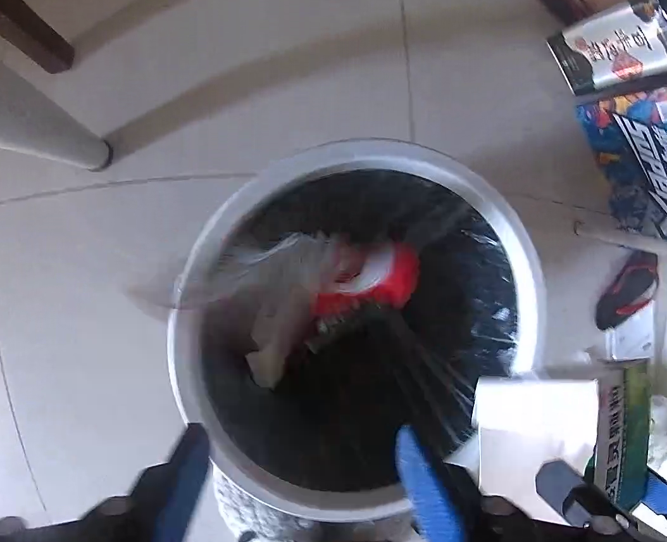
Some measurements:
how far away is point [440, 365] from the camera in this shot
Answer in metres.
Around 0.330 m.
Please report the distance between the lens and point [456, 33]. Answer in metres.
0.503 m.
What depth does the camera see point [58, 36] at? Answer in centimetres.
Somewhere near 33.7 cm.
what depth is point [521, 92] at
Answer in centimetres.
Its depth is about 53.5 cm.
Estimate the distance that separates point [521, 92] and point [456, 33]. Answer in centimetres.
About 14.0 cm apart.
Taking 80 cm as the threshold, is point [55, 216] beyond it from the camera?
no
